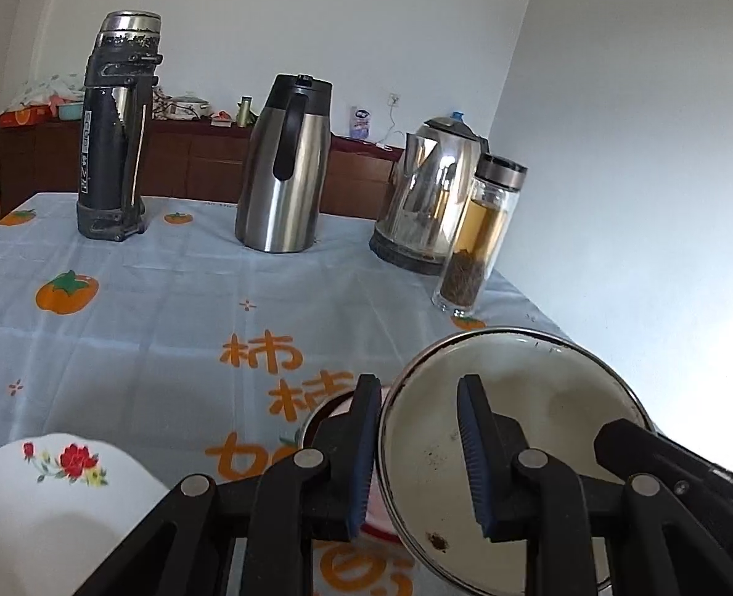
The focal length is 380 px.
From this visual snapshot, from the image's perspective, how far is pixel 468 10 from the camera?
2.048m

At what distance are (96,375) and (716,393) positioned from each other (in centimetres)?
173.6

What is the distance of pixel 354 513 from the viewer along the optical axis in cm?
7.1

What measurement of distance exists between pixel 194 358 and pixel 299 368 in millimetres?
101

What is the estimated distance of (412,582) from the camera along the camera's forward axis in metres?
0.187

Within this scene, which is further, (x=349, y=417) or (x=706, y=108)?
(x=706, y=108)

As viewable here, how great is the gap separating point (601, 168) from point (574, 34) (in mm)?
978

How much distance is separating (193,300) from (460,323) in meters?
0.337

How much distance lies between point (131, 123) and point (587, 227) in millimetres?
1952

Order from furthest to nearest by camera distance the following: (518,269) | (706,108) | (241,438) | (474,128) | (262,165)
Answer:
(474,128), (518,269), (706,108), (262,165), (241,438)

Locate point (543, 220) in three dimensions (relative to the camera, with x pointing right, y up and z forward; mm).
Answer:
(1038, 459, 2036)

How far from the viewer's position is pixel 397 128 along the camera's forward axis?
2.458 meters

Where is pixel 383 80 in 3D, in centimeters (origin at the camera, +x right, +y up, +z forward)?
(7.4, 146.1, 226.0)

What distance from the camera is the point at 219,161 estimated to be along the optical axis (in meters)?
1.969

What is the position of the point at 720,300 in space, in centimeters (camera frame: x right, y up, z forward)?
(133.7, -2.0, 97.6)

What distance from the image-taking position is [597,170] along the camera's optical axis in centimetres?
161.4

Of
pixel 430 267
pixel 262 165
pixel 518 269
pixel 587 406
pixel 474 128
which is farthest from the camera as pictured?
pixel 474 128

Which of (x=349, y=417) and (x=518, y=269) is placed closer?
(x=349, y=417)

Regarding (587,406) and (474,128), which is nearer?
(587,406)

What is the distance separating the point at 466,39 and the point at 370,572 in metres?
2.896

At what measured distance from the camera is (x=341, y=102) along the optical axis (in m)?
2.294

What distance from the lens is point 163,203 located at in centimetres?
63.5

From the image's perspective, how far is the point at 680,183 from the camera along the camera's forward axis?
1147mm
